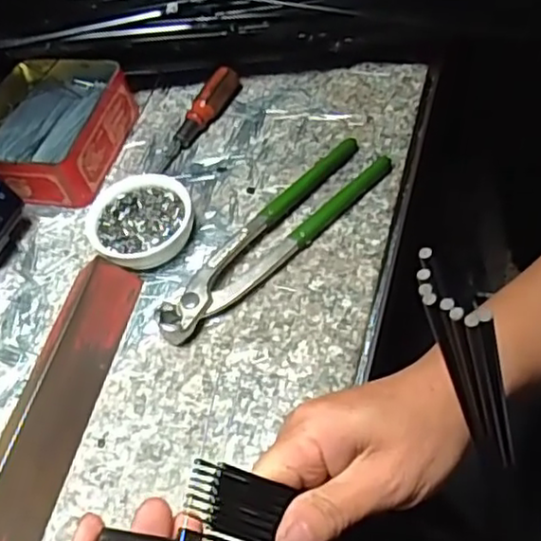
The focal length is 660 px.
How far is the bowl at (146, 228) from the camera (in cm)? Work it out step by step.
Opposite edges: (84, 222), (194, 222)
Real size parallel to the image plane: about 7.6 cm
Size in pixels = 194 - 84 = 110 px
Distance = focal length * real size / size in pixels = 660 * 7.6 / 110 = 45.6 cm
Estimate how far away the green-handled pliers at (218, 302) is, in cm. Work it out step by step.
Opposite edges: (172, 345), (379, 156)
Real size parallel to the image plane: about 18.9 cm
Size in pixels = sqrt((379 - 172)^2 + (345 - 156)^2) = 280 px
Distance = focal length * real size / size in pixels = 660 * 18.9 / 280 = 44.5 cm
